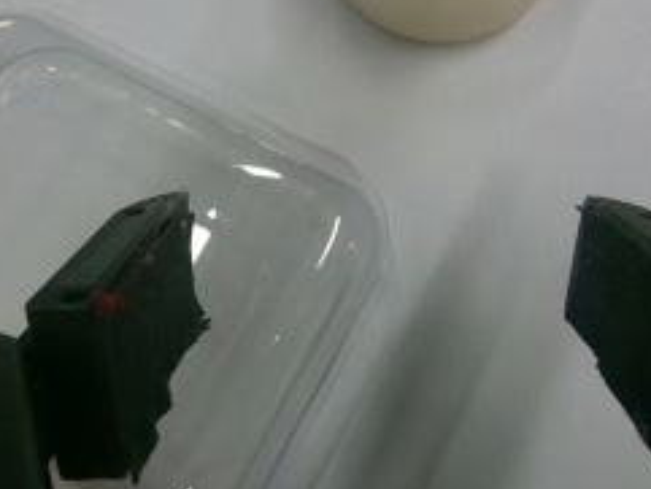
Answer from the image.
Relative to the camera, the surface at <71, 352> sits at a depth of seven centimetres.
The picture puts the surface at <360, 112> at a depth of sixteen centimetres.
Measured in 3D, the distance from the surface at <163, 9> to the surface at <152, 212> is eleven centimetres.
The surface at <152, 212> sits nine centimetres from the camera.
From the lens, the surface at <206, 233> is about sixteen centimetres away.
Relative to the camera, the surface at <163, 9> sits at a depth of eighteen centimetres.
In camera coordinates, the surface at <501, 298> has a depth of fifteen centimetres.
